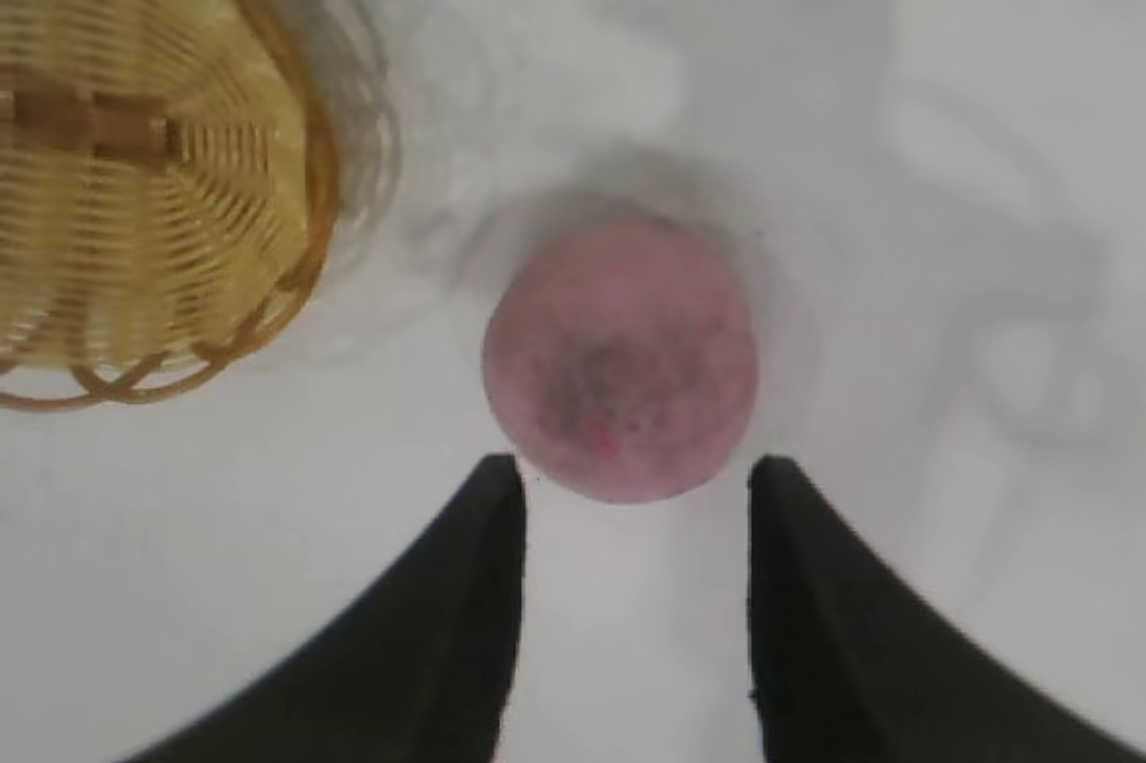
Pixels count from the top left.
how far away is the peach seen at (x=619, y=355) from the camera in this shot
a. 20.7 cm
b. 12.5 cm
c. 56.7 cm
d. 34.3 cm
a. 20.7 cm

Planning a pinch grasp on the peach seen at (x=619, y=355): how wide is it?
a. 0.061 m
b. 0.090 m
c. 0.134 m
a. 0.061 m

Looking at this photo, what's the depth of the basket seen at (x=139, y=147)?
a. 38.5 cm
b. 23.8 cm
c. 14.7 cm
b. 23.8 cm

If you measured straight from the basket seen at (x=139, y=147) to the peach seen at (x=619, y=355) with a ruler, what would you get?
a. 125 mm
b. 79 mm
a. 125 mm

